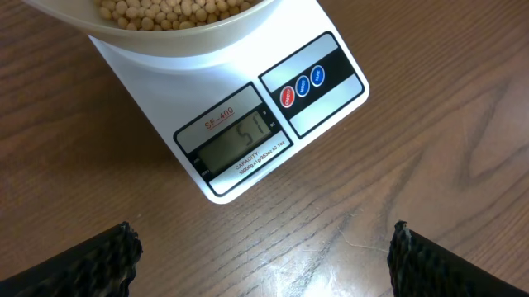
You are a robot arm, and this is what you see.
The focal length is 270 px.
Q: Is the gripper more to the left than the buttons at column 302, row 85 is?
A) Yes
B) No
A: A
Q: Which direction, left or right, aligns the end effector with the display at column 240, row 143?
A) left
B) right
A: A
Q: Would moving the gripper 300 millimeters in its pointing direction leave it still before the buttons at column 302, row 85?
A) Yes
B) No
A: B
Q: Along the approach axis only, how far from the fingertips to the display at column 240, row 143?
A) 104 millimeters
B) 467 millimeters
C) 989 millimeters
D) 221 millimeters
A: A
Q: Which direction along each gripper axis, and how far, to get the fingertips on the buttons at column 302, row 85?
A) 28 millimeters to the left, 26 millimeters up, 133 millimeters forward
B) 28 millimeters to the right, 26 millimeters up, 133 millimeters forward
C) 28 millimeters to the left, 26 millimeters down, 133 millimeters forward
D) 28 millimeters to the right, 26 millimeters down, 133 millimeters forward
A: B
